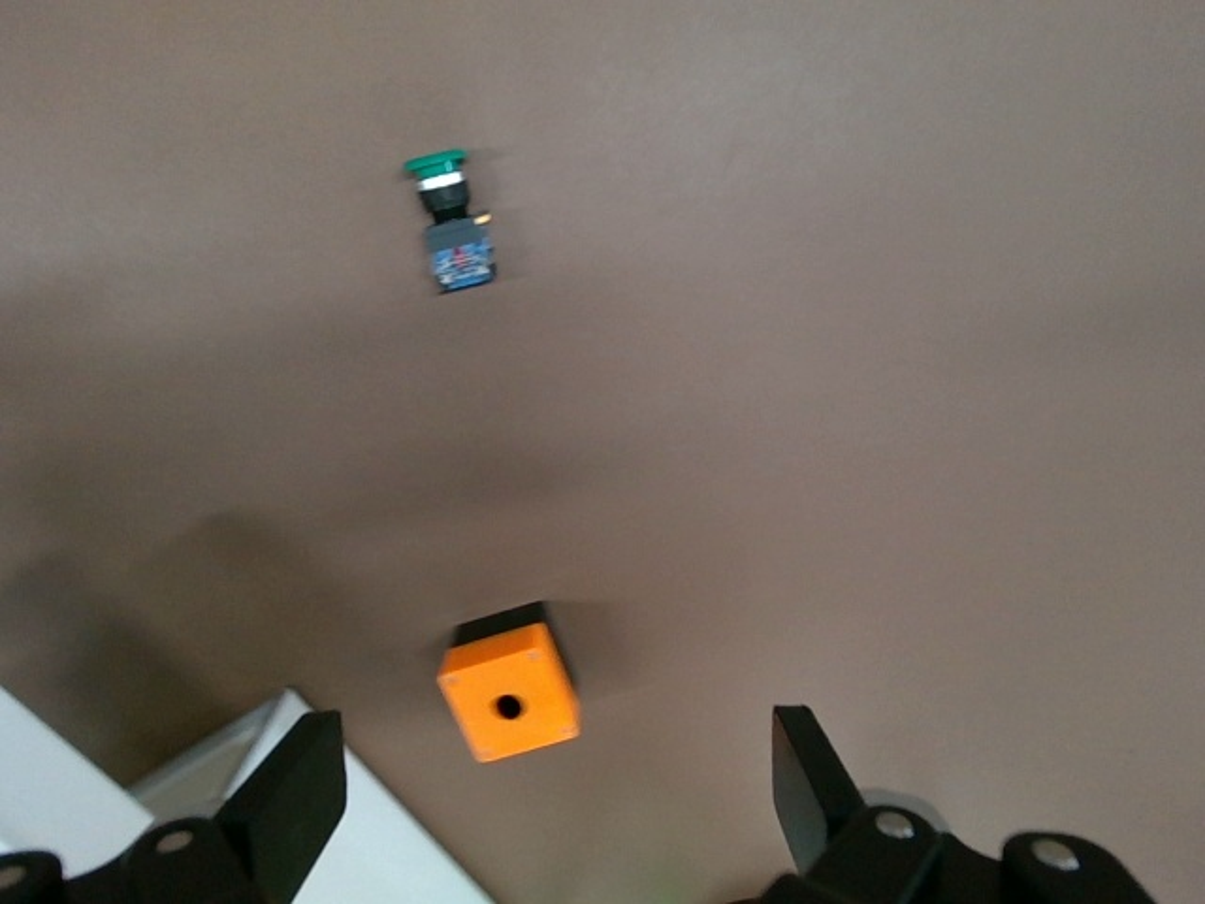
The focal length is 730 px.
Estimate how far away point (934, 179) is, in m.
0.452
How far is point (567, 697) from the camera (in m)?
0.519
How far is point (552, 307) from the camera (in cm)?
47.3
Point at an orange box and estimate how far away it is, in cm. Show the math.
Location: (503, 677)
Endpoints: (483, 617), (527, 749)
Span in the image = √((527 - 483)² + (749 - 617)²) = 139 px
Actual span ≈ 9.8 cm
Depth = focal length × actual span / span in the image = 730 × 9.8 / 139 = 51.5 cm
